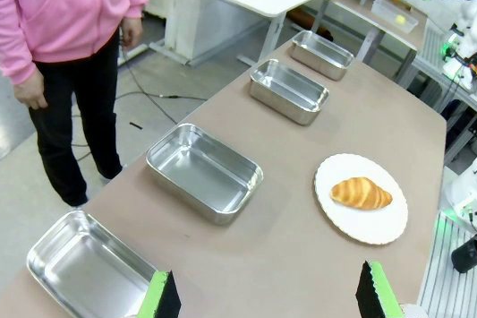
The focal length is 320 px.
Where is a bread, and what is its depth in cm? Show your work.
Pixel: (360, 193)
Opposite edges: (361, 176), (361, 209)
Size in the image = 209 - 176 = 33 px
Physical size ≈ 6.6 cm
Depth = focal length * physical size / size in the image = 320 * 6.6 / 33 = 64.0 cm
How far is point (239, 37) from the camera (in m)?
2.51
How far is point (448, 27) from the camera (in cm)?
209.9
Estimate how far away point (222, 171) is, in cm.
59.9
